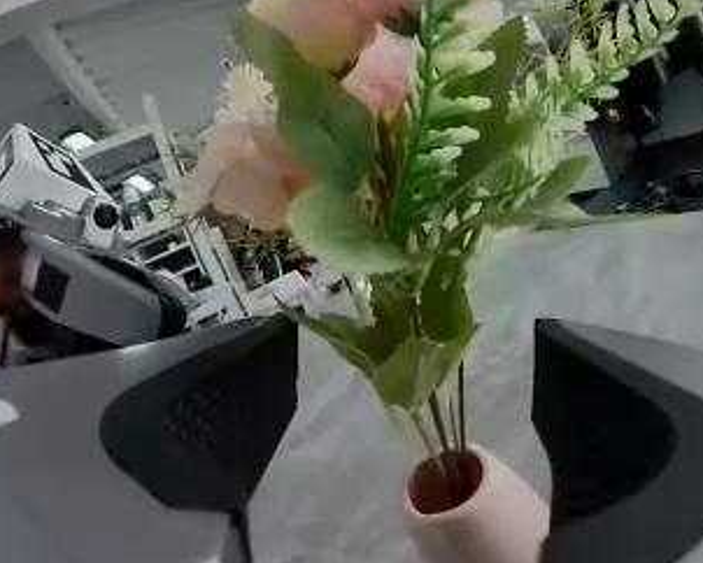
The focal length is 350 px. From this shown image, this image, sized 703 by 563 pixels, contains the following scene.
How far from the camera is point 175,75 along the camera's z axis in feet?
9.509

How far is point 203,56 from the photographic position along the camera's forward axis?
9.043 feet

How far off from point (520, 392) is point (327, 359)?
1.075 feet

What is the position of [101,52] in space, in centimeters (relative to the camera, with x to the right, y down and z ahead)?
(-197.6, -150.0, 205.6)

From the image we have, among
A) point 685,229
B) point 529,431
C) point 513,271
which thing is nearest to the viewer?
point 529,431

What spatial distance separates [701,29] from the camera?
1.185 m

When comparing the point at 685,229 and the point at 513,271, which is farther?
the point at 513,271

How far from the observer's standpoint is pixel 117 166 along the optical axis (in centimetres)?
180.5

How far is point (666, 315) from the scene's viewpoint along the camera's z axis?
262mm

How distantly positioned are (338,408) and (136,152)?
181.1cm

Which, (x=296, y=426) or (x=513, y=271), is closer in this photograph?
(x=296, y=426)

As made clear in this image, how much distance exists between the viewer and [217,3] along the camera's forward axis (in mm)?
2056

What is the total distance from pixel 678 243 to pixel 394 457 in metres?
0.394

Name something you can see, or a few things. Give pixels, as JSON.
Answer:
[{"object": "stems", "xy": [436, 422]}, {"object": "small pink vase", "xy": [478, 540]}]

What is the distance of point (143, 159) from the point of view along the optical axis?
1.899 m

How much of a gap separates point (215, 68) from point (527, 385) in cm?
383.5

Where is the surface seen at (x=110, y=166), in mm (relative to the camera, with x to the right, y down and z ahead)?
(-1339, -524, 1741)

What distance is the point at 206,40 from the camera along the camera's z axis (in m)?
2.512
